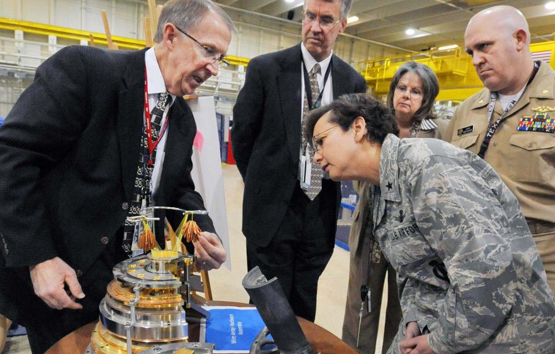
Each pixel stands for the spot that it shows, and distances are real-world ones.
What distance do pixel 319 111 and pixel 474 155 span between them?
20.7 inches

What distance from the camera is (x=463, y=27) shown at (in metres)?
11.5

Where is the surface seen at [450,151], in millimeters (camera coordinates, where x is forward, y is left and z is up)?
(1068, -486, 72)

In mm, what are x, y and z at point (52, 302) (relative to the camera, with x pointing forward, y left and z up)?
(1024, 594, -331)

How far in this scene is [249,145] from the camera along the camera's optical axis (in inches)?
75.7

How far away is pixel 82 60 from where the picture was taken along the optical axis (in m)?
1.10

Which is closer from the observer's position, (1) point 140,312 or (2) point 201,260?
(1) point 140,312

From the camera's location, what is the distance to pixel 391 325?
6.82 feet

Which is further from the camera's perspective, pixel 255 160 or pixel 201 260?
pixel 255 160

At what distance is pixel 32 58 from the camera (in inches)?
341

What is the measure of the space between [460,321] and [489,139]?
3.08 feet

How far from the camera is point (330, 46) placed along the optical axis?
1775mm

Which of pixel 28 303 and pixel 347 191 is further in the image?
pixel 347 191

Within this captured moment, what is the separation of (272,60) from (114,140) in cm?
92

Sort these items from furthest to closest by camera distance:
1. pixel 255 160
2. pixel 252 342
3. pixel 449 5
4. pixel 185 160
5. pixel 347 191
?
pixel 449 5, pixel 347 191, pixel 255 160, pixel 185 160, pixel 252 342

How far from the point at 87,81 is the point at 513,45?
159cm

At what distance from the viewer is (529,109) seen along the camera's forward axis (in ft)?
5.03

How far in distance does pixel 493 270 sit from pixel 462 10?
35.3 ft

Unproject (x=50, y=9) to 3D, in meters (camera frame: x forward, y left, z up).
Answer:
(9.14, 5.42, 4.00)

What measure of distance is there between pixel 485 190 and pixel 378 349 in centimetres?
202

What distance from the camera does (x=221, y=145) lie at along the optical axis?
11.8m

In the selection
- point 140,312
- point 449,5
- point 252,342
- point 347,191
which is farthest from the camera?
point 449,5

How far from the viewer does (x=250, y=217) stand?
182 cm
